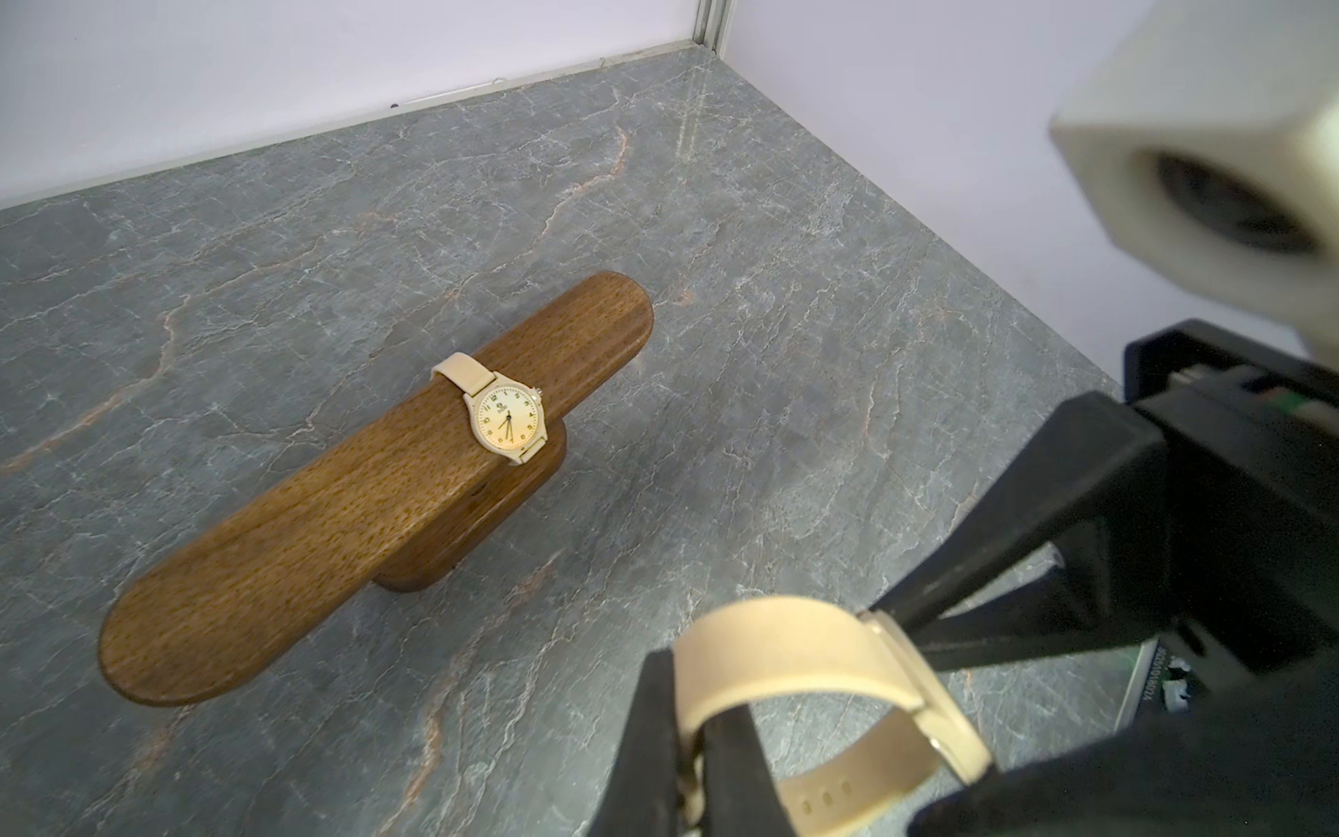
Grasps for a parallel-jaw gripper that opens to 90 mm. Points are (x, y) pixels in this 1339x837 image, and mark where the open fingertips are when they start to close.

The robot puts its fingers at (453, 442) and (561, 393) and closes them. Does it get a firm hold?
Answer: Yes

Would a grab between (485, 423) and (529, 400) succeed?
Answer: No

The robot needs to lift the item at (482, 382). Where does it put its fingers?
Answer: [[419, 434], [574, 372]]

